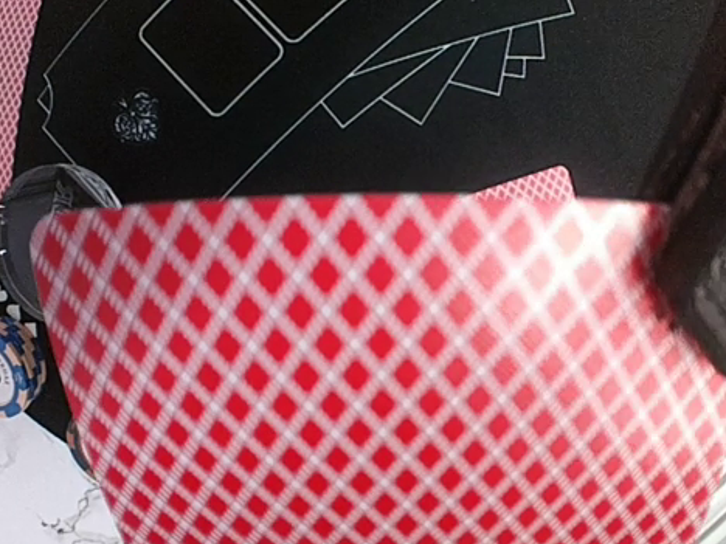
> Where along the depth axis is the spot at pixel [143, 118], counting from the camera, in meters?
0.170 meters.
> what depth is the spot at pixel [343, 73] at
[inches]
6.6 inches.
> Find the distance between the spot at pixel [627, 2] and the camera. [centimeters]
15.7 centimeters.
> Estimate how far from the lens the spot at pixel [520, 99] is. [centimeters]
16.7 centimeters.
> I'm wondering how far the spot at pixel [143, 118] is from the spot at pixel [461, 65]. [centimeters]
11.1 centimeters.
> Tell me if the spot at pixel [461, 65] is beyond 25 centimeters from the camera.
No.
